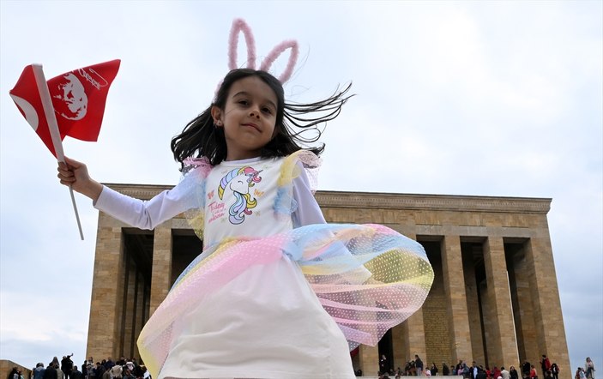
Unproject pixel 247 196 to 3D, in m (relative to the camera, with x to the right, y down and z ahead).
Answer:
(-0.23, 0.03, 2.54)

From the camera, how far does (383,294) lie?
269 centimetres

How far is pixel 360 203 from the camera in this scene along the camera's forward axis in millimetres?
26844

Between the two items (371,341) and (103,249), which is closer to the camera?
(371,341)

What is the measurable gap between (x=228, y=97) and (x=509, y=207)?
89.4 feet

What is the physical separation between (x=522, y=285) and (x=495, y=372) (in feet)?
25.3

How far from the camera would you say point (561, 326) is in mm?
25906

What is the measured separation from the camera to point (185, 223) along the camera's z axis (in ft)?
86.6

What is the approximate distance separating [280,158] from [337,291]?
651 mm

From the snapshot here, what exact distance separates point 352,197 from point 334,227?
24428 mm

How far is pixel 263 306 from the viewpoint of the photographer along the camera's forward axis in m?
2.06

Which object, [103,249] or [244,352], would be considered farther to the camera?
[103,249]

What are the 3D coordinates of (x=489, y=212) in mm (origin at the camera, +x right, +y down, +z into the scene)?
(8656, 1047, 27844)

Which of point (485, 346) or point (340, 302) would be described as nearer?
point (340, 302)

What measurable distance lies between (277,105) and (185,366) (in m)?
1.30

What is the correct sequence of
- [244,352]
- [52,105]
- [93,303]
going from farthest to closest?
[93,303] > [52,105] > [244,352]

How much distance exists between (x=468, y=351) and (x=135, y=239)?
15.5m

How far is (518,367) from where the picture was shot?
81.3 ft

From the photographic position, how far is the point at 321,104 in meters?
3.06

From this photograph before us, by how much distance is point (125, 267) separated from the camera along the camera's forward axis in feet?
90.7

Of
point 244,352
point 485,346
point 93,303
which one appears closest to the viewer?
point 244,352

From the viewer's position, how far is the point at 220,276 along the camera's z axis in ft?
7.22

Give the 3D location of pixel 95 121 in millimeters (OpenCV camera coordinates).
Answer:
(-938, -311, 2752)
